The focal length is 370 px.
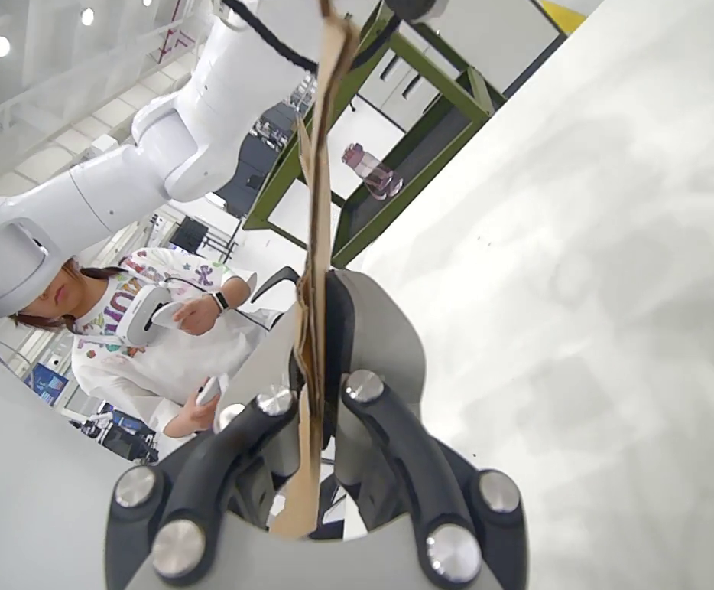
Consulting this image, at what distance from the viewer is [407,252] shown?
547 millimetres

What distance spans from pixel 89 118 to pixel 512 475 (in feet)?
22.366

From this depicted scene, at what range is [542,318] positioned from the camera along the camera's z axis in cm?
30.3

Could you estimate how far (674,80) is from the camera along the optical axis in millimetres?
281

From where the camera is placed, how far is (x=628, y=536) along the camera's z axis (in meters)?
0.192

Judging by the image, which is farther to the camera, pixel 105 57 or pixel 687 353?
pixel 105 57

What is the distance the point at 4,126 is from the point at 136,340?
5.426m

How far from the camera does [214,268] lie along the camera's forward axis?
0.981 m

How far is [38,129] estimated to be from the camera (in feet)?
14.665

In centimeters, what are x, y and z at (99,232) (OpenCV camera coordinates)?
(-33.4, -8.2, 44.2)

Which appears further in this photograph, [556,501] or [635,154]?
[635,154]

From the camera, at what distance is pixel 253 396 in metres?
0.088

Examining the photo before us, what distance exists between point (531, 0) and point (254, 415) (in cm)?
155.2

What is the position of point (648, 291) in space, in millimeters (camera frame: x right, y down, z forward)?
(191, -3, 241)

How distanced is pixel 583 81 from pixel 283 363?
1.457 ft

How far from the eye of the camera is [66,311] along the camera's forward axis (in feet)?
2.464

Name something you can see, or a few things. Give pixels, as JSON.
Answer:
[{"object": "carton", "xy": [319, 161]}]

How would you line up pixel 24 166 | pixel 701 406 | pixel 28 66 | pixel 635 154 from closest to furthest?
pixel 701 406
pixel 635 154
pixel 28 66
pixel 24 166
